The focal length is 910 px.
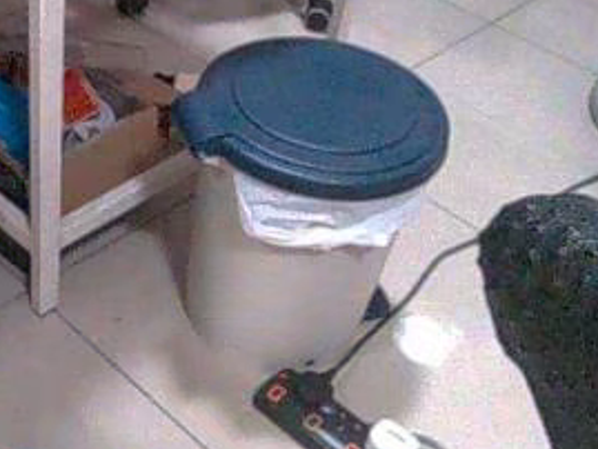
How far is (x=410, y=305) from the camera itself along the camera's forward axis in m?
1.187

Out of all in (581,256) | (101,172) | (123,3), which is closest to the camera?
(581,256)

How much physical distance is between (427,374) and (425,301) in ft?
0.397

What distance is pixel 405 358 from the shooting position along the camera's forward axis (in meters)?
1.119

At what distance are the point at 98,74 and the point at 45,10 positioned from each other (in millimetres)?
288

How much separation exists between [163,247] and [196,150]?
31.4 centimetres

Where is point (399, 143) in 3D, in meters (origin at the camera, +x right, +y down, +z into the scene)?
(0.093, -0.078, 0.901)

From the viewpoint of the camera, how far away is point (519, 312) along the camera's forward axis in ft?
0.330

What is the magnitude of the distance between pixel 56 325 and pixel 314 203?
0.369 metres

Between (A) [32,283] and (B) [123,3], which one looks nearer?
(A) [32,283]

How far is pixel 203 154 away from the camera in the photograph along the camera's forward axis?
2.888 ft

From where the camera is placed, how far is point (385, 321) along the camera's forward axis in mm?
1159

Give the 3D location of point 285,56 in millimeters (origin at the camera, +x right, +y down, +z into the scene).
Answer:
(-16, -179, 977)

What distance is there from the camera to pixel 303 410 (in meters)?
1.004

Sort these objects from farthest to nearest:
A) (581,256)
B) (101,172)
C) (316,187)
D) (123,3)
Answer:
(123,3), (101,172), (316,187), (581,256)

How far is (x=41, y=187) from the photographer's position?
923mm

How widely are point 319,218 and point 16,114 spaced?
40.8 cm

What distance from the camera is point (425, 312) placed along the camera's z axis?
118.3cm

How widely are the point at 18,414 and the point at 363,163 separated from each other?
452mm

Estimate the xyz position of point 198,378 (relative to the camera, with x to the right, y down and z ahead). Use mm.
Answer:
(-115, 176, 1028)

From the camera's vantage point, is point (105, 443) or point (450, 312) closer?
point (105, 443)

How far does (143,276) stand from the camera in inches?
44.19
